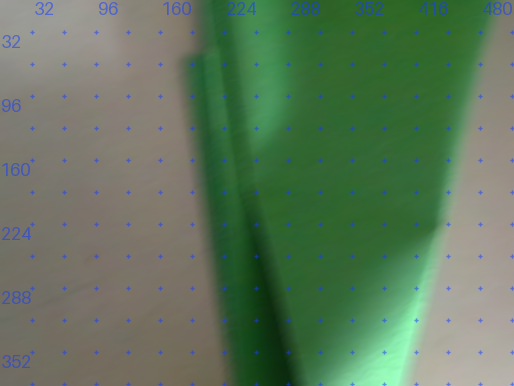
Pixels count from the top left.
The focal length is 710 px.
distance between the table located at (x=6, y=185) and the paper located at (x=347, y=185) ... 1.6 inches.
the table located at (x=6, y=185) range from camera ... 3.2 inches.
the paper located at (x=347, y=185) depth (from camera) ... 3.6 inches.
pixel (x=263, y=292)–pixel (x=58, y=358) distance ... 1.0 inches.
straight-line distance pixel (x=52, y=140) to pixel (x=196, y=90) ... 0.7 inches.
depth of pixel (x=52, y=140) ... 3.3 inches.
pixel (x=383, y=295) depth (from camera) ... 3.7 inches.
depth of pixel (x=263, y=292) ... 3.5 inches.
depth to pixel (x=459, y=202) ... 4.0 inches.
